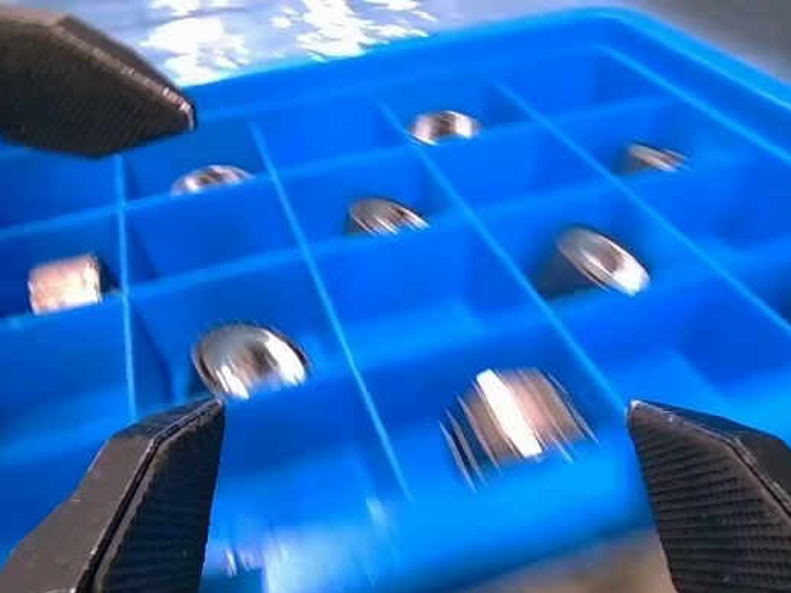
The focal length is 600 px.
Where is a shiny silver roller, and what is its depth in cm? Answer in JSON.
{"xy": [242, 359], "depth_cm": 17.0}
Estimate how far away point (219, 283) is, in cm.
18.3
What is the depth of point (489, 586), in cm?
11.1
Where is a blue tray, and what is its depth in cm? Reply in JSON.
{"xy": [744, 207], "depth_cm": 20.7}
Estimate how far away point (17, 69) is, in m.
0.120
